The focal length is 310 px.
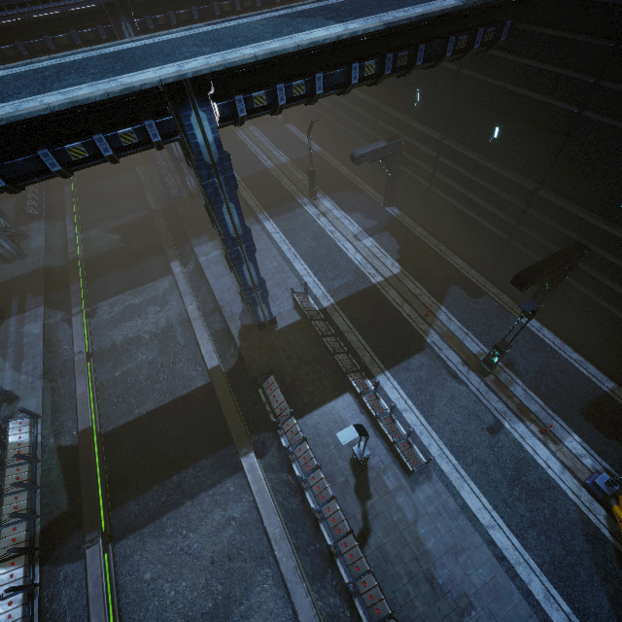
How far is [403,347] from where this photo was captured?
1627cm

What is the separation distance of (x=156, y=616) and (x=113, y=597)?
1.87 meters

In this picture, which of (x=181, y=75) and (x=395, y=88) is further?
(x=395, y=88)

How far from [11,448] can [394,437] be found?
17.0 meters

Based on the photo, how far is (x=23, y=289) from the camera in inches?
831

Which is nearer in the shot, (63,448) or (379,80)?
(379,80)

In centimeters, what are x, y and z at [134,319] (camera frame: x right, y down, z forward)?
(-1146, 54, 2020)

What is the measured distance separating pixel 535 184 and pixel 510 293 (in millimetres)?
6072

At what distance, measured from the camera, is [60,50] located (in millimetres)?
17016

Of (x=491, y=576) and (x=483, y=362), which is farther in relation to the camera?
(x=483, y=362)

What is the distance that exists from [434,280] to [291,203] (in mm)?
12713

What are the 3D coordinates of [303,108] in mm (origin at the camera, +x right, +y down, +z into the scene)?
(-692, -19241, 29531)

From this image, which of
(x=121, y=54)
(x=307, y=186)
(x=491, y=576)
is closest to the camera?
(x=121, y=54)

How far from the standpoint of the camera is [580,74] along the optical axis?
1091 centimetres

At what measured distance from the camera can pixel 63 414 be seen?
1622 centimetres

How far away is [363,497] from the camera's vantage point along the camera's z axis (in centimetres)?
1239

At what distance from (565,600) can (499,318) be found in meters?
11.4

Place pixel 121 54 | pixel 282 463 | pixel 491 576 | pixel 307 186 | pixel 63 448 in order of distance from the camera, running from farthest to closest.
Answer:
pixel 307 186
pixel 63 448
pixel 282 463
pixel 491 576
pixel 121 54

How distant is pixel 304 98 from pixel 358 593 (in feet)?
54.9

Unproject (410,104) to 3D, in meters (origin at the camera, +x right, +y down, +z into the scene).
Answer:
(5.86, -12.14, 18.28)

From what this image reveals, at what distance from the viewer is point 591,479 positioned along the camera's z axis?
1196 cm

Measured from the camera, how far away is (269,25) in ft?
32.7

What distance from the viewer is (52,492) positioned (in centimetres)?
1373
